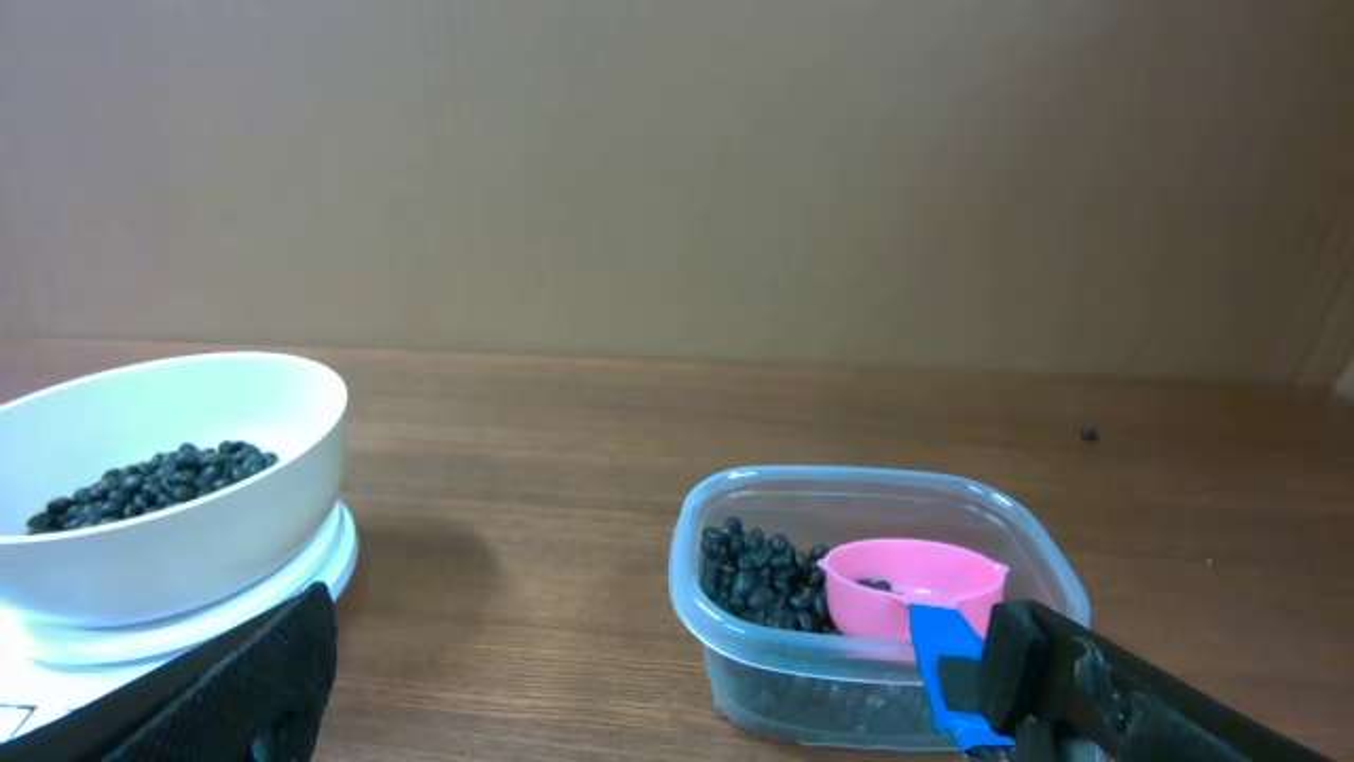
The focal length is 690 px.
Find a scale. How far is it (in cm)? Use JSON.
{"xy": [68, 665], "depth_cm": 28.1}
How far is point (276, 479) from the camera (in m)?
0.28
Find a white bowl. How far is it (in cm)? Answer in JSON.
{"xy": [123, 572], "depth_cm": 25.6}
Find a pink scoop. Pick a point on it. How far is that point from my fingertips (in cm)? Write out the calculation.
Where the fingertips would meet: at (668, 631), depth ≈ 9.5 cm
Pink scoop: at (942, 574), depth ≈ 31.5 cm
Forward = object depth - fingertip depth = 31.5 - 9.5 = 22.0 cm
Right of the fingertips ≈ 12.6 cm
Down from the fingertips ≈ 5.5 cm
Straight-line distance = √(forward² + right² + down²) = √(22.0² + 12.6² + 5.5²) = 25.9 cm
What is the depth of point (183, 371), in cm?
37.6
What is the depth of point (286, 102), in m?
0.57
